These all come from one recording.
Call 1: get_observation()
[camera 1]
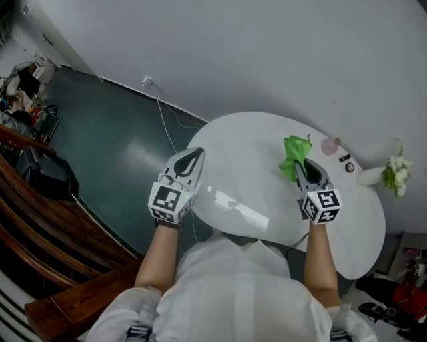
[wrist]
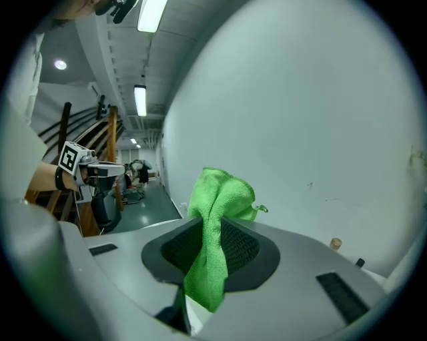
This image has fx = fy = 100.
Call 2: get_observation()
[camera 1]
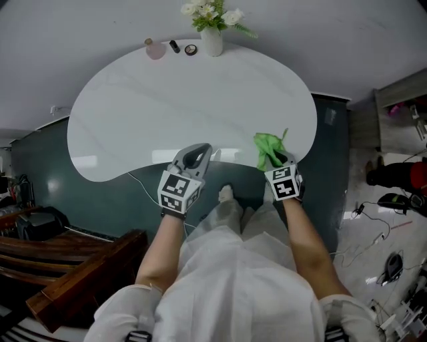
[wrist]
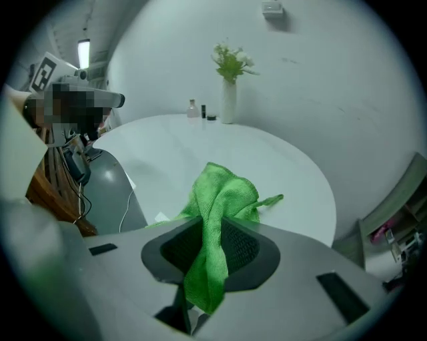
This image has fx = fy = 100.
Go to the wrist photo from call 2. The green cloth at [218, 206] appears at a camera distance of eleven centimetres.
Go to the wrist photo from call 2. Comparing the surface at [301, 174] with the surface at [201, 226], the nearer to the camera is the surface at [201, 226].
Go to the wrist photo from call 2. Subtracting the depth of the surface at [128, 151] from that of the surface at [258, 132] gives nine centimetres.
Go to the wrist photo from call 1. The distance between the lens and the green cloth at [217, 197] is twelve centimetres.
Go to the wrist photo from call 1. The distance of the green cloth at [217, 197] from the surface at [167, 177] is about two hundred fifty-six centimetres.
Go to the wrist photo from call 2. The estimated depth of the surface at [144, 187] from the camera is sixteen centimetres.
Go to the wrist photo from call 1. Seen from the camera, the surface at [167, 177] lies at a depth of two hundred thirty-nine centimetres.
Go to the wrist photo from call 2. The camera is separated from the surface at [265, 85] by thirty-four centimetres.
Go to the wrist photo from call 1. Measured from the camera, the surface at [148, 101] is one hundred ninety-two centimetres away.
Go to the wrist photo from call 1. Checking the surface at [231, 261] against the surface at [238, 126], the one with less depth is the surface at [231, 261].
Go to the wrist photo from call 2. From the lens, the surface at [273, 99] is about thirty-six centimetres away.
